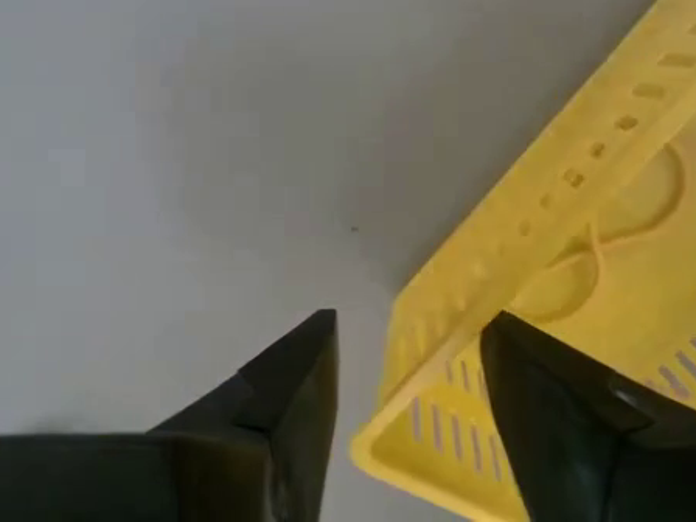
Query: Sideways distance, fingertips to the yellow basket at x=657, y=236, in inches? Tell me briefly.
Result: For the yellow basket: 3.1 inches to the right.
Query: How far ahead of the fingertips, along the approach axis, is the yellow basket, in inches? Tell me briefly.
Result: Approximately 1.9 inches.
